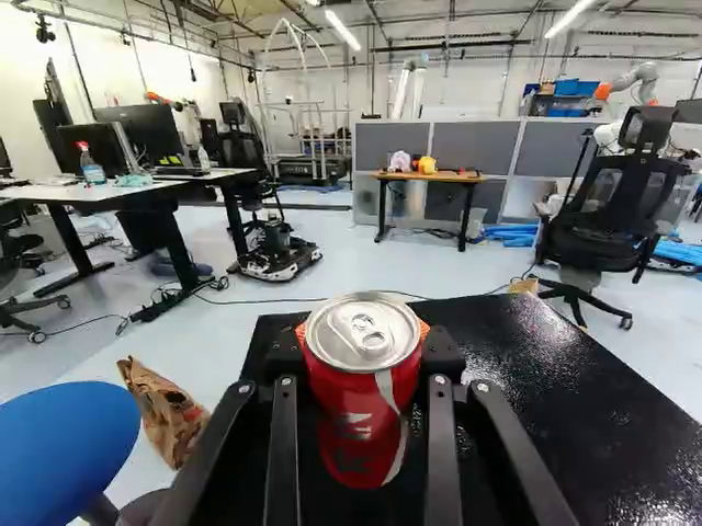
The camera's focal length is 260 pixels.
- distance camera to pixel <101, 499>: 0.531 m.
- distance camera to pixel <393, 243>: 2.796 m.
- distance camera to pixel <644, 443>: 0.232 m.
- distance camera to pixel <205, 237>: 2.988 m.
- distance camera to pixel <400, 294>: 1.957 m.
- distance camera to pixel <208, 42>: 6.374 m.
